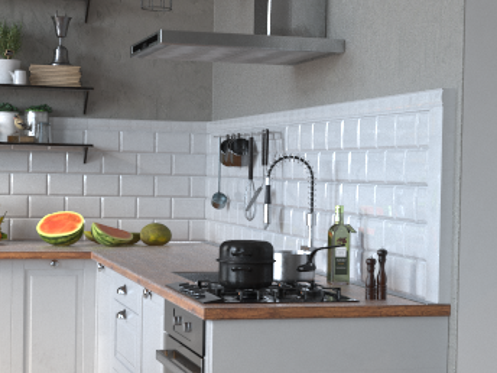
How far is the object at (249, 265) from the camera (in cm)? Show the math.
Endpoints: (218, 264), (273, 264)
Physical size ≈ 17.2 cm
Size in pixels = 273 - 218 = 55 px
Focal length ≈ 1280 px
Depth = focal length * physical size / size in pixels = 1280 * 17.2 / 55 = 400.3 cm
